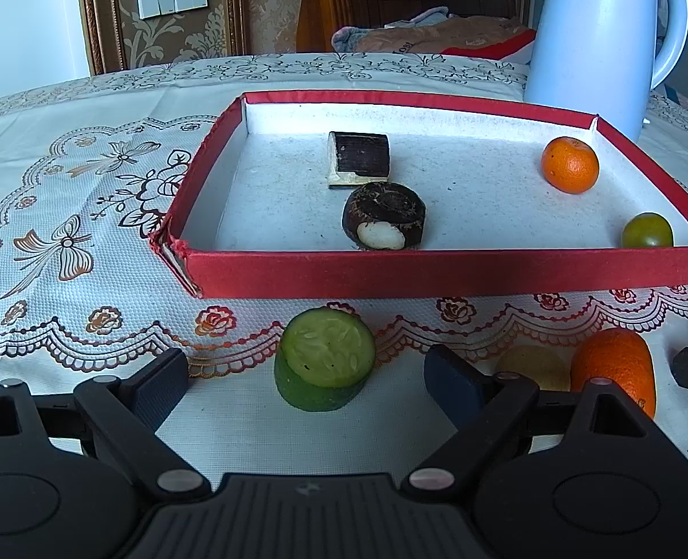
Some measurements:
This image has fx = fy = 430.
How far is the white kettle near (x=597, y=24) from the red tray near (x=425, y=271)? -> 36.0 cm.
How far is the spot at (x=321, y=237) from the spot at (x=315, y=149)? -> 10.5 cm.
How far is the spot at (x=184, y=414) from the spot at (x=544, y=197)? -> 25.1 cm.
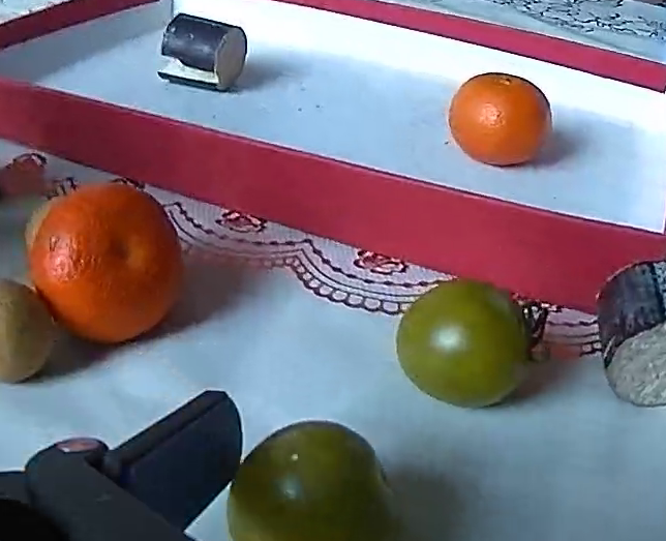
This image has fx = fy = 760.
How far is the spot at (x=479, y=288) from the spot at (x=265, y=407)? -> 6.3 cm.
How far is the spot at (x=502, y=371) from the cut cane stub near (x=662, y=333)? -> 4.4 cm.
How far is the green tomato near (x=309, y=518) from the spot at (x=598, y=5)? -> 60.3 cm.
